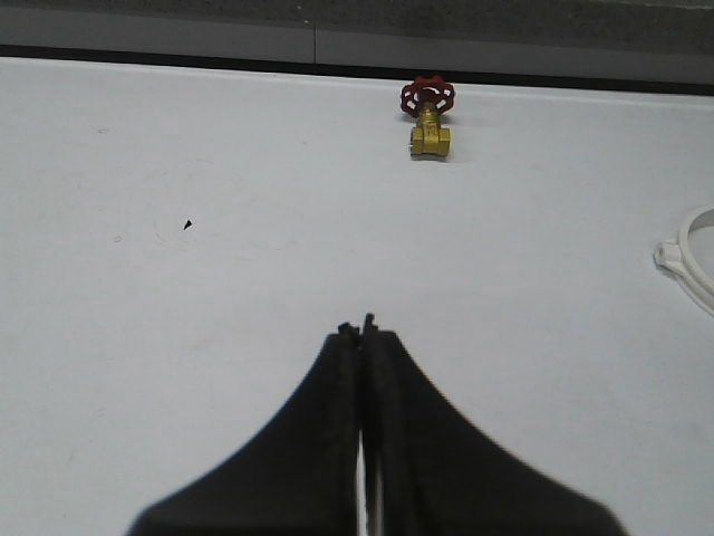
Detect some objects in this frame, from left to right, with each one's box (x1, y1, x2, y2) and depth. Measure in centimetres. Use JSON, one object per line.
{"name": "brass valve", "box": [402, 75, 455, 156], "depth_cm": 51.5}
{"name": "white cable", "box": [654, 205, 714, 316], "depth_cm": 41.4}

